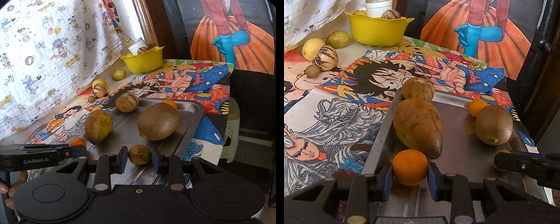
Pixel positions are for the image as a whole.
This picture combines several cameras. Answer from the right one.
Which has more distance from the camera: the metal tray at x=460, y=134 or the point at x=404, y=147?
Probably the metal tray at x=460, y=134.
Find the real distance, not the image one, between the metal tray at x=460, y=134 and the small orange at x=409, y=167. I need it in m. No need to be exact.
About 0.13 metres.
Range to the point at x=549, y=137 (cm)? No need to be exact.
Maybe 71 centimetres.
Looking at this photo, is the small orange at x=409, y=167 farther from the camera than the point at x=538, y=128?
No
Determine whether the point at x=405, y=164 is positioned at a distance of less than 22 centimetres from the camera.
Yes
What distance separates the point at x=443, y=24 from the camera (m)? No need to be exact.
Around 0.82 metres.
